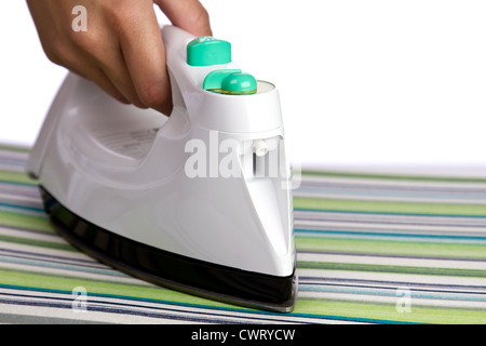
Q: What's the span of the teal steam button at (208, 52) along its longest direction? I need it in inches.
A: 1.2in end to end.
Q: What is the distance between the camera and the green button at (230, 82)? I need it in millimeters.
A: Estimated at 739mm.
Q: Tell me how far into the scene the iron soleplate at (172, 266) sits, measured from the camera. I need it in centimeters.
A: That's 78.9cm.
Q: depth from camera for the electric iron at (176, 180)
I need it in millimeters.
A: It's 772mm away.
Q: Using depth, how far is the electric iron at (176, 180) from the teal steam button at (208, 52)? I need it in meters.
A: Approximately 0.092m.
